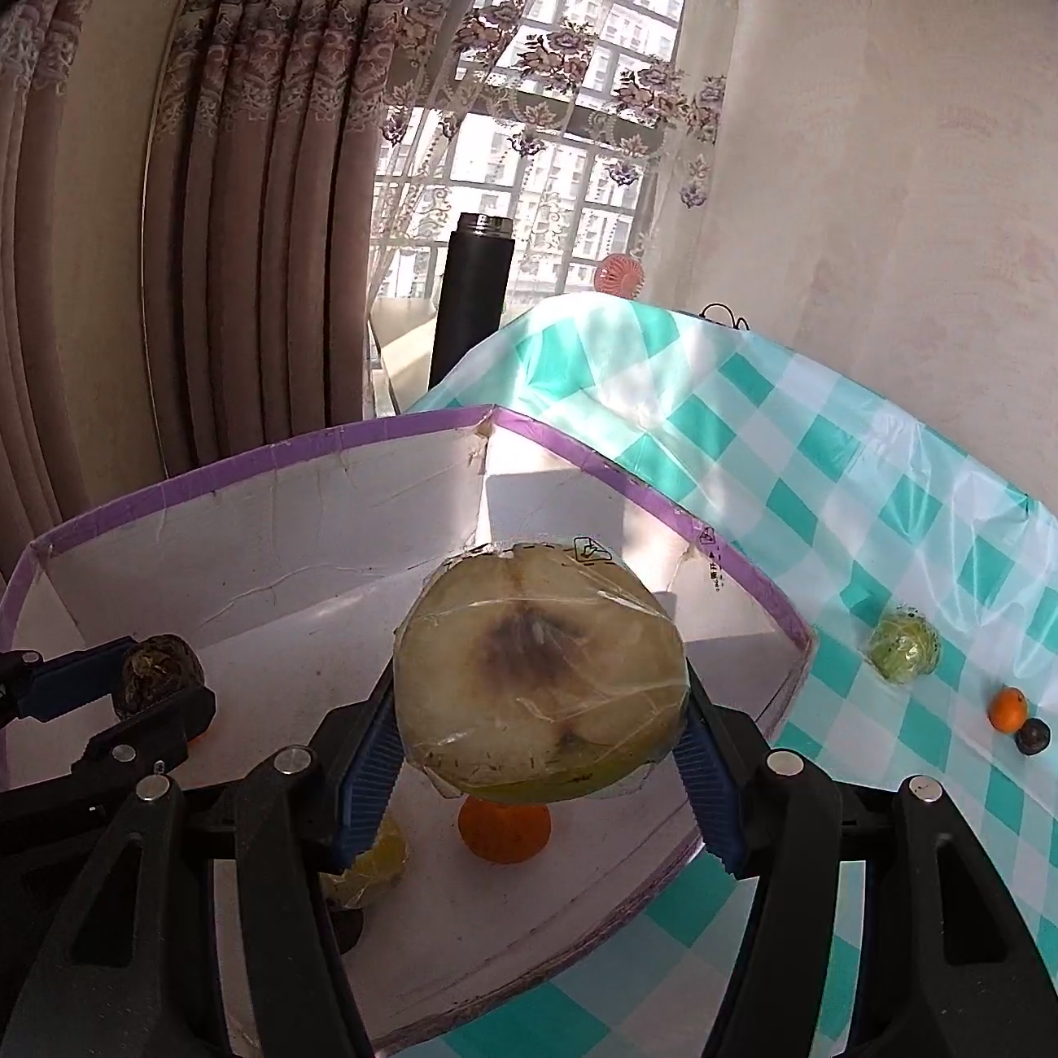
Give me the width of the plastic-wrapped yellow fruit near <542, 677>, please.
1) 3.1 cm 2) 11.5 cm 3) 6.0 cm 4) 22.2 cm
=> 3
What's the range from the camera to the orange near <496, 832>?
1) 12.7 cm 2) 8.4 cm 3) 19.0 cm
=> 3
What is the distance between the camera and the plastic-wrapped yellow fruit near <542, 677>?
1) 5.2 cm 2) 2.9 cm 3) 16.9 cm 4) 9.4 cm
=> 4
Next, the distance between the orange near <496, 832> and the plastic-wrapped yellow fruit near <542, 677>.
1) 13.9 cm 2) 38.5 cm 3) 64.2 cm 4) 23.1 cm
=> 1
